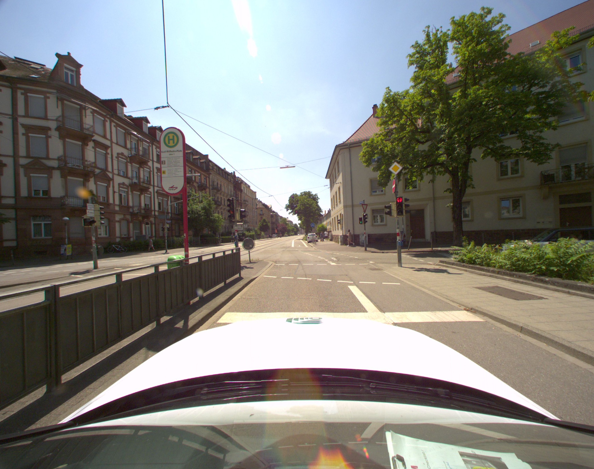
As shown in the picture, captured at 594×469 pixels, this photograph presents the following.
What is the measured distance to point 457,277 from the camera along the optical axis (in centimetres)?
698

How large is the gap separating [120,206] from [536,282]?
34.7 metres

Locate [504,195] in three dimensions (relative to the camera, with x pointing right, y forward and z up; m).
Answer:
(15.60, 17.02, 2.85)

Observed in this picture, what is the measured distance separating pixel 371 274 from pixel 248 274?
182 inches

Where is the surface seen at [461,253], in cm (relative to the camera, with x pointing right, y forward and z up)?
(612, 847, -77)

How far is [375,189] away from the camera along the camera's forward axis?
22.2 meters

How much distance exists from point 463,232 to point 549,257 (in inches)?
459

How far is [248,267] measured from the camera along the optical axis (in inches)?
394

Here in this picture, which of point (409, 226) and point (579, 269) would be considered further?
point (409, 226)

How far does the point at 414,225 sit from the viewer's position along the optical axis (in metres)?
21.2

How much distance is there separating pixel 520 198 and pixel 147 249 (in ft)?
117

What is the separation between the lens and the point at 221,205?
5436 cm

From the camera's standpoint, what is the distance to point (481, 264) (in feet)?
25.5

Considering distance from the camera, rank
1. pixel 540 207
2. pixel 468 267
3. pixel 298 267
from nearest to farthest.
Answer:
1. pixel 468 267
2. pixel 298 267
3. pixel 540 207

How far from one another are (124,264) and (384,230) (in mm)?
20745

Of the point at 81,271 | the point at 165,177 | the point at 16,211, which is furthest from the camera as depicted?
the point at 16,211

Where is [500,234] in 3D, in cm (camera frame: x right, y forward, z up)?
(1544, 1719, -10)

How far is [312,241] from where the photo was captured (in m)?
35.6

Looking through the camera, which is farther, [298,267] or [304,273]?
[298,267]

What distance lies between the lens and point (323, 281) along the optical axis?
712 centimetres

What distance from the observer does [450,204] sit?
1603 centimetres

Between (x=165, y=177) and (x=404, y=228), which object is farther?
(x=404, y=228)

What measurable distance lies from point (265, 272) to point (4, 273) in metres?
14.7
